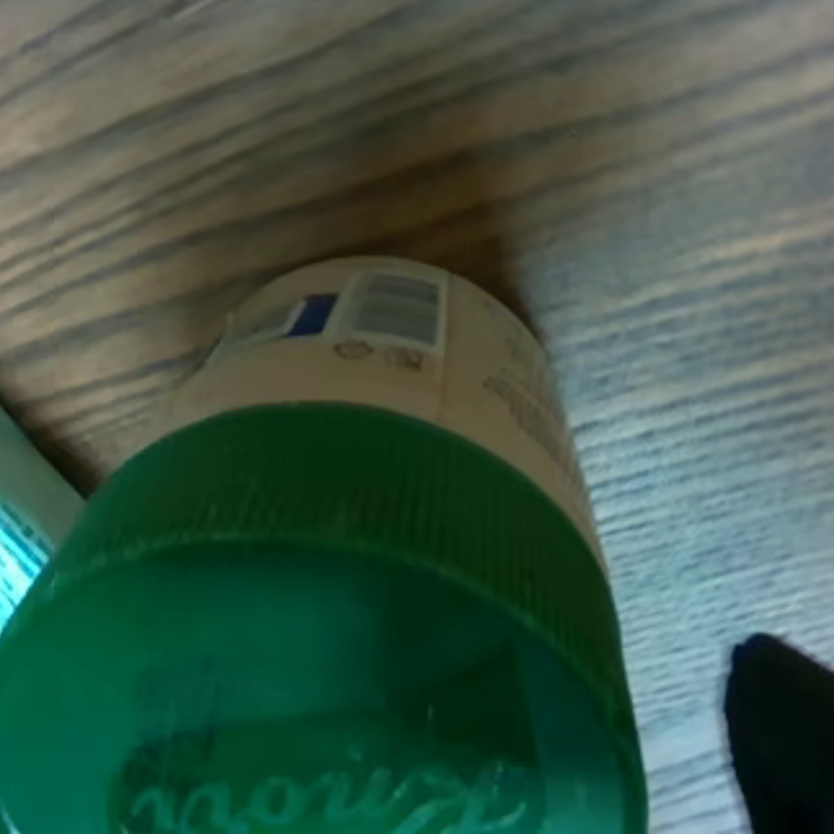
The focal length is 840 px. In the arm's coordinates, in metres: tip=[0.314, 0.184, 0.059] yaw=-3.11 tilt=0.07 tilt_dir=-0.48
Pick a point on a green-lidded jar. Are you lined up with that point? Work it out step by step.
Green-lidded jar: at (308, 654)
Going straight down, the gripper lands at: (401, 414)
Gap right in the picture ≈ -0.004 m
Gap up in the picture ≈ 0.020 m, ignoring height (the point only appears below the landing spot because of the viewpoint)
Picture right, in the arm's axes = (cos(yaw), sin(yaw)) = (cos(-3.11), sin(-3.11)) = (-1.000, -0.032)
Picture up, in the arm's axes = (-sin(yaw), cos(yaw)) = (0.032, -1.000)
Move = gap right × picture right + gap up × picture up = -0.004 × (-1.000, -0.032) + 0.020 × (0.032, -1.000) = (0.005, -0.020) m
New position = tip + move = (0.314, 0.184) + (0.005, -0.020) = (0.319, 0.164) m
Distance to move = √(0.005² + (-0.020)²) = 0.021 m
Lined up (within 0.02 m)? 0.021 ≥ 0.02, so no
